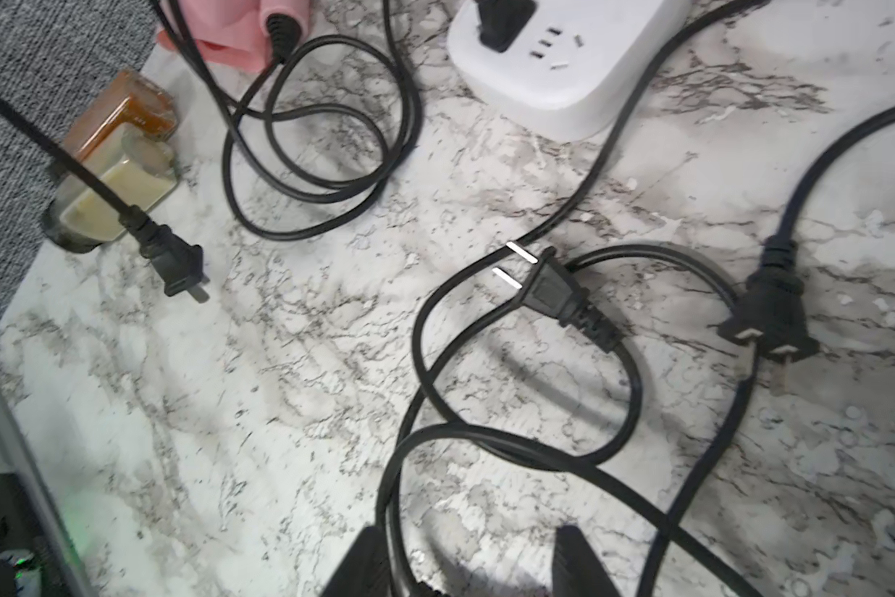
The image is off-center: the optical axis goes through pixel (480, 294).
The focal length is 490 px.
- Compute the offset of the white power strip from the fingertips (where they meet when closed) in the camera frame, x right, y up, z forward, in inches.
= (2.4, 5.7, 4.5)
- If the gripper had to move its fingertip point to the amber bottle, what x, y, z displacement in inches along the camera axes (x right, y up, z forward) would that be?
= (-10.1, 5.5, 10.4)
